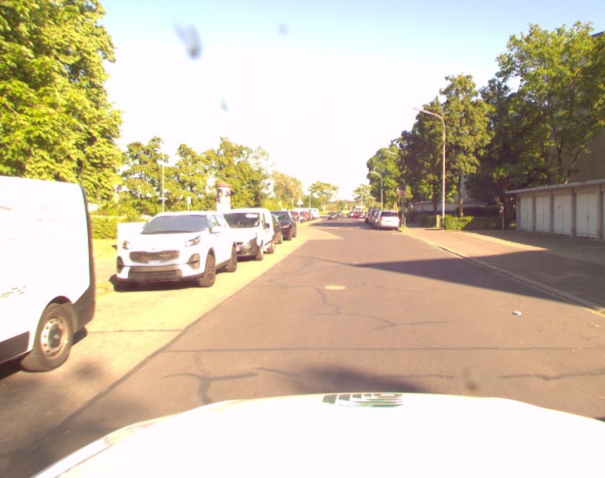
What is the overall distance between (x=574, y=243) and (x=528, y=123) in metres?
19.7

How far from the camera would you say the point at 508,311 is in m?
7.34

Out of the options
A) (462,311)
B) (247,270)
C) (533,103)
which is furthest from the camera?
(533,103)

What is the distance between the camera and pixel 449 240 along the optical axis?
2562 cm

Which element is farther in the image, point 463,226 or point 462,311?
point 463,226

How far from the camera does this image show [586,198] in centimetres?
2363

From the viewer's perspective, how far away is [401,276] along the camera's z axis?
11.3 meters

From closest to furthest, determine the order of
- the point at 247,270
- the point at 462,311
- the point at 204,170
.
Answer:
1. the point at 462,311
2. the point at 247,270
3. the point at 204,170

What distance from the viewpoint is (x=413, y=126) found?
124 ft

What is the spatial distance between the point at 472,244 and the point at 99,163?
19122mm

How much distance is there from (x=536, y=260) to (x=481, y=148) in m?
23.4

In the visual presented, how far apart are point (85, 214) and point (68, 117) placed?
6211 mm

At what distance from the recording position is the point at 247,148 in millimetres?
65164

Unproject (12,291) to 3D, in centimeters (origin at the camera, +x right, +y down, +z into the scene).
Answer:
(-252, 44, 467)

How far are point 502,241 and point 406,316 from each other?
18255 mm

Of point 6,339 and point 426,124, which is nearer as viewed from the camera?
point 6,339

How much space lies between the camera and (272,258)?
54.3 feet

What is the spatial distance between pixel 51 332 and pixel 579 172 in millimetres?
38965

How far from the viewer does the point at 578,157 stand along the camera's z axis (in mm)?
35247

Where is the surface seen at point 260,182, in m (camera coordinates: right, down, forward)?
(-5.42, -7.66, 67.47)

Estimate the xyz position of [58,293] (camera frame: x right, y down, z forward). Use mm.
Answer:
(-2468, 541, 5407)

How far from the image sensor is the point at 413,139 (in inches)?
1531

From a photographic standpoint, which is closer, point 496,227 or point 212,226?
point 212,226
